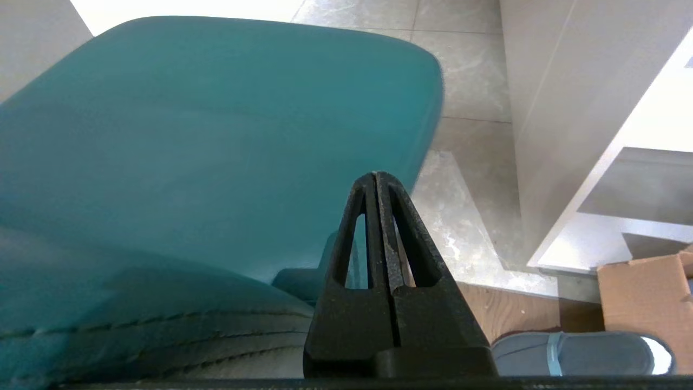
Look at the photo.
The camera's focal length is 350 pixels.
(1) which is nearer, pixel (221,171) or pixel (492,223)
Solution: pixel (221,171)
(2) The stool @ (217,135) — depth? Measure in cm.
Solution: 26.7
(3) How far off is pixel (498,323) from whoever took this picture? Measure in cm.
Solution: 75.3
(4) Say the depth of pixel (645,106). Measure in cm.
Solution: 42.7
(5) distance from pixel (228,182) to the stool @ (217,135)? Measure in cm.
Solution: 4.8
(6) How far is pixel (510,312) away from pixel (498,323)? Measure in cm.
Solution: 3.8
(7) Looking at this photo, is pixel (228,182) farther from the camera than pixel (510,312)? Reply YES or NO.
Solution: NO.
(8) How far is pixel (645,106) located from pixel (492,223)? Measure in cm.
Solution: 51.0
